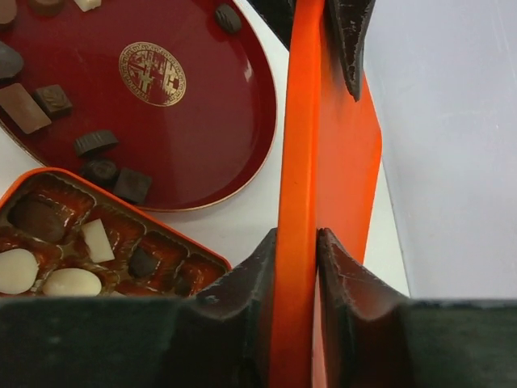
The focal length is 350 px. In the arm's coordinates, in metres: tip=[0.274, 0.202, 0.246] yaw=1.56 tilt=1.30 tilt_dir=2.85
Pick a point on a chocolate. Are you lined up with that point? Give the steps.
Chocolate: pixel (14, 99)
Going straight down, the gripper lands at: (129, 266)
Gap right in the image ≈ -0.098 m
Gap up in the image ≈ 0.120 m
Image right, in the arm's axes = (cos(yaw), sin(yaw)) = (cos(1.56), sin(1.56)) = (0.011, 1.000)
Image up, in the arm's axes = (-sin(yaw), cos(yaw)) = (-1.000, 0.011)
Move = gap right × image right + gap up × image up = -0.098 × (0.011, 1.000) + 0.120 × (-1.000, 0.011) = (-0.121, -0.097) m
Goal = tip + move = (0.274, 0.202) + (-0.121, -0.097) = (0.153, 0.105) m
Distance to move = √((-0.121)² + (-0.097)²) = 0.155 m
Lined up (within 0.02 m)? 0.155 ≥ 0.02, so no
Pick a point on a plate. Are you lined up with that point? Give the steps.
Plate: pixel (192, 127)
Going straight down, the gripper lands at: (129, 266)
Gap right in the image ≈ 0.053 m
Gap up in the image ≈ 0.159 m
Image right, in the arm's axes = (cos(yaw), sin(yaw)) = (cos(1.56), sin(1.56)) = (0.011, 1.000)
Image up, in the arm's axes = (-sin(yaw), cos(yaw)) = (-1.000, 0.011)
Move = gap right × image right + gap up × image up = 0.053 × (0.011, 1.000) + 0.159 × (-1.000, 0.011) = (-0.158, 0.055) m
Goal = tip + move = (0.274, 0.202) + (-0.158, 0.055) = (0.116, 0.257) m
Distance to move = √((-0.158)² + 0.055²) = 0.167 m
Lined up (within 0.02 m)? 0.167 ≥ 0.02, so no
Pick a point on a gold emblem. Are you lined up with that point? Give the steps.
Gold emblem: pixel (152, 72)
Going straight down, the gripper lands at: (129, 266)
Gap right in the image ≈ 0.002 m
Gap up in the image ≈ 0.202 m
Image right, in the arm's axes = (cos(yaw), sin(yaw)) = (cos(1.56), sin(1.56)) = (0.011, 1.000)
Image up, in the arm's axes = (-sin(yaw), cos(yaw)) = (-1.000, 0.011)
Move = gap right × image right + gap up × image up = 0.002 × (0.011, 1.000) + 0.202 × (-1.000, 0.011) = (-0.202, 0.004) m
Goal = tip + move = (0.274, 0.202) + (-0.202, 0.004) = (0.072, 0.206) m
Distance to move = √((-0.202)² + 0.004²) = 0.202 m
Lined up (within 0.02 m)? 0.202 ≥ 0.02, so no
